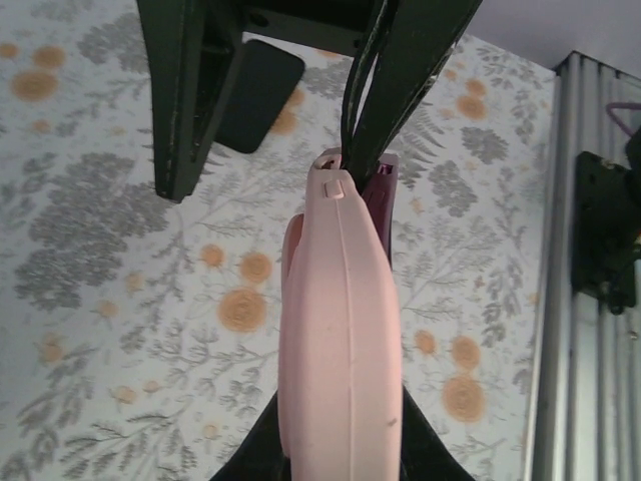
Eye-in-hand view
Q: how about the spot at column 565, row 220, is it farther than 20 cm from the camera
Write 1 for yes and 0 for no.
A: 1
Q: Determine the additional camera distance of the spot at column 565, row 319 over the spot at column 165, row 416. Round it. Use a full sentence.
A: From the camera, the spot at column 565, row 319 is more distant than the spot at column 165, row 416 by 11 cm.
Q: What's the straight distance from the spot at column 565, row 319 over to the spot at column 465, row 181? Round it. Use a full sentence.
A: The straight-line distance between the spot at column 565, row 319 and the spot at column 465, row 181 is 18 cm.
Q: Which would the camera see as farther away: the spot at column 10, row 79 or the spot at column 29, row 424? Use a full sentence.
A: Seen from the camera, of the spot at column 10, row 79 and the spot at column 29, row 424 the further one is the spot at column 10, row 79.
Q: At what distance from the camera does the spot at column 59, row 254 appear? Round it. Use a full sentence.
A: The image puts the spot at column 59, row 254 at a depth of 36 cm.
Q: What's the depth to the spot at column 465, row 181? Round it. Use a full sentence.
A: Judging by eye, the spot at column 465, row 181 is 48 cm from the camera.
Q: Measure the spot at column 565, row 220 to the spot at column 59, row 254, straight line. Round it. Use a full sentence.
A: The spot at column 565, row 220 and the spot at column 59, row 254 sit about 51 cm from each other.
